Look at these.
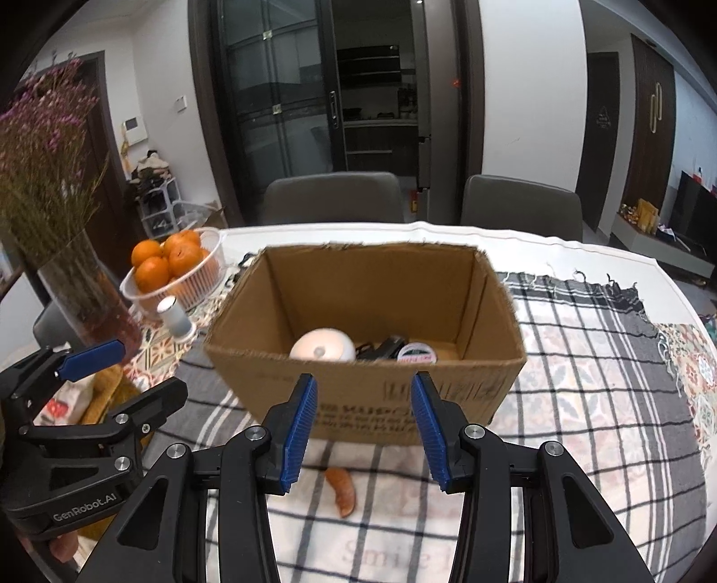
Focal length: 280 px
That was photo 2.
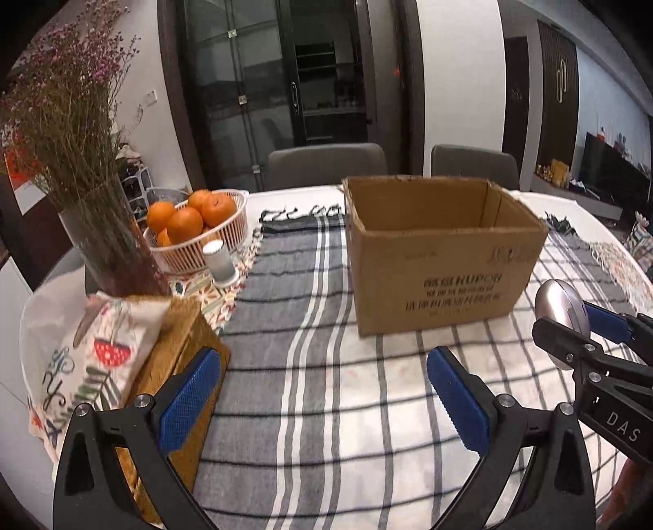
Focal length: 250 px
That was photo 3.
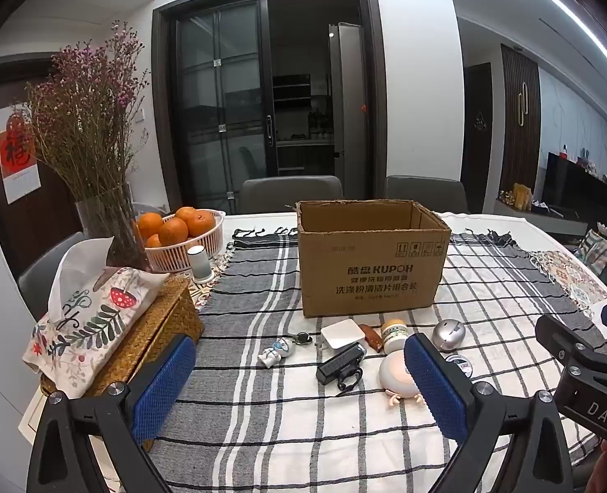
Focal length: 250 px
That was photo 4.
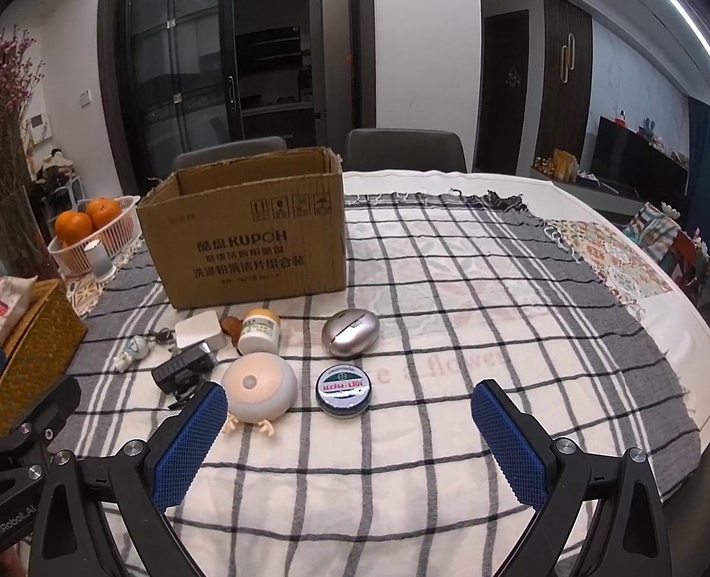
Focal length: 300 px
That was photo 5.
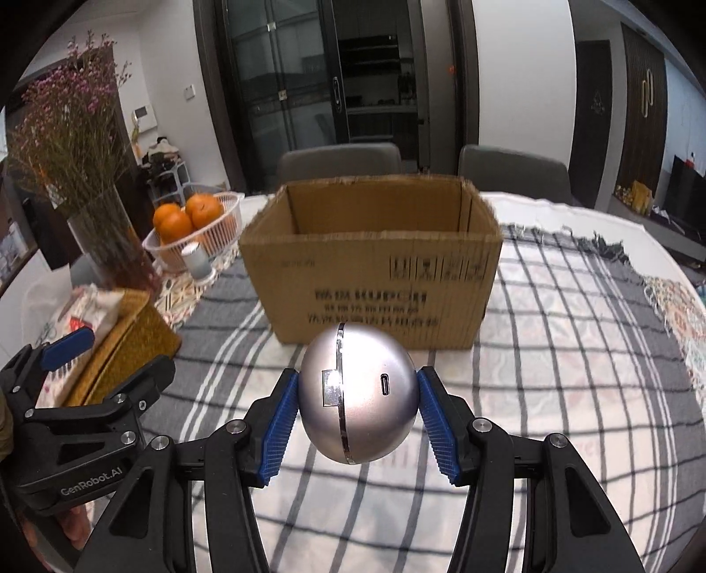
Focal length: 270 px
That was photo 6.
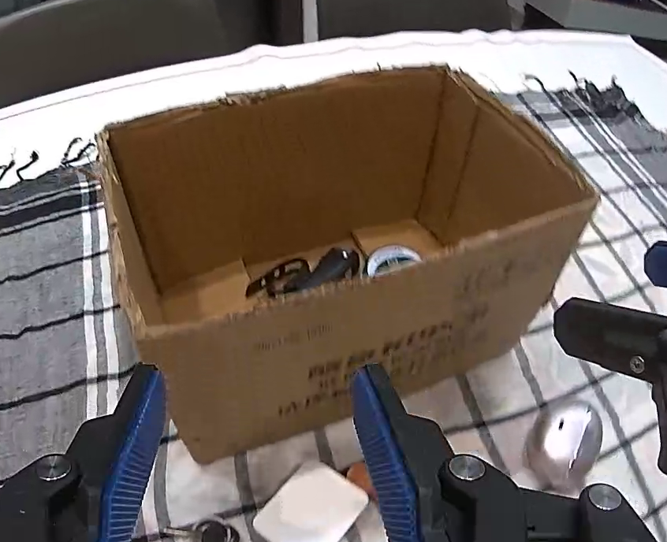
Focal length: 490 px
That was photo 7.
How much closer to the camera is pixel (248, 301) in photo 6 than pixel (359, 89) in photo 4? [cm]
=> 112.9 centimeters
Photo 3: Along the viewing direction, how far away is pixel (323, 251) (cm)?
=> ~44.9 centimeters
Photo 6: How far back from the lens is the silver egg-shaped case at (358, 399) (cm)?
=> ~10.0 centimeters
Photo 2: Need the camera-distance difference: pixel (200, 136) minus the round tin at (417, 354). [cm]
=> ~90.9 centimeters
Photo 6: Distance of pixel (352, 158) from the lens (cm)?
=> ~66.2 centimeters
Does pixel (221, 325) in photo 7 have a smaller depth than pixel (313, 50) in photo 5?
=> yes
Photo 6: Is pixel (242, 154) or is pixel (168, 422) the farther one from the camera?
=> pixel (242, 154)
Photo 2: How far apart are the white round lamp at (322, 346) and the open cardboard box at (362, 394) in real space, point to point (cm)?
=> ~10.2 centimeters
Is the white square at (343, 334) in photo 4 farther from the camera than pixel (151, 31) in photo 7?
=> no
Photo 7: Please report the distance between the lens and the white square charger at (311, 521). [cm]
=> ~23.7 centimeters
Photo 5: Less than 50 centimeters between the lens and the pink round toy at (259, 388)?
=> yes
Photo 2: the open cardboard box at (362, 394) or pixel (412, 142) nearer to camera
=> the open cardboard box at (362, 394)
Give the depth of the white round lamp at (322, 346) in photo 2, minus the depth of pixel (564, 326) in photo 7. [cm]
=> 13.6 centimeters
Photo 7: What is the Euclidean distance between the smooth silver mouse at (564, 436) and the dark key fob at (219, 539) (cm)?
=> ~21.5 centimeters
